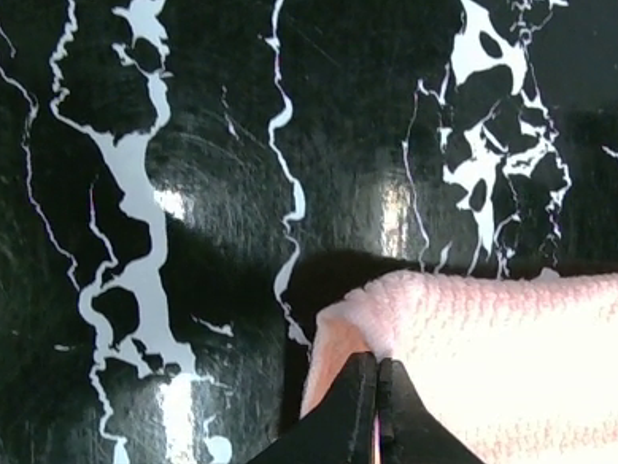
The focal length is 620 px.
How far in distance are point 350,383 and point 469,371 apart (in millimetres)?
82

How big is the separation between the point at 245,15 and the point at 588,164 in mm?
122

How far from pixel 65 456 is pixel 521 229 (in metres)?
0.145

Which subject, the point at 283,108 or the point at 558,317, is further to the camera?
the point at 558,317

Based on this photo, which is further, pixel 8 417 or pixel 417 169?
pixel 417 169

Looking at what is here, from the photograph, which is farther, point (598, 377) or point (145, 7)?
point (598, 377)

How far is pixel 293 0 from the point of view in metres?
0.154

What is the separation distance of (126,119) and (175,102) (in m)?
0.011

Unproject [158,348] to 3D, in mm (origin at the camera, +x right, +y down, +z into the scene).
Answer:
(-37, 29, 156)

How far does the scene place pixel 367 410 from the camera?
0.336 feet

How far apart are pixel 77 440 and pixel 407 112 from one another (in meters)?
0.119

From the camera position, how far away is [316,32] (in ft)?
0.516

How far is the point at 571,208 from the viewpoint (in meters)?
0.202

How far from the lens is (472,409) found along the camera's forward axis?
191 mm

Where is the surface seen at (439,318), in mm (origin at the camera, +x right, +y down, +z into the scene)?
(38, 25, 175)

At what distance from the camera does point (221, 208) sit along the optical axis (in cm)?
15.6

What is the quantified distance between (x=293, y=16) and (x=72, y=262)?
0.252 ft

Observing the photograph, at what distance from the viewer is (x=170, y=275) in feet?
0.507

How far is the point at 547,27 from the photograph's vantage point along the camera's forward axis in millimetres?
184

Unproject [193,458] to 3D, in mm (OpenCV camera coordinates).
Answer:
(-31, 61, 165)

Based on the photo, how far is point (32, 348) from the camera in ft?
0.478

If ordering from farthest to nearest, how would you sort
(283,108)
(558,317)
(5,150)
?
(558,317)
(283,108)
(5,150)

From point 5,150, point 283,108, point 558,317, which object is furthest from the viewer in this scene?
point 558,317
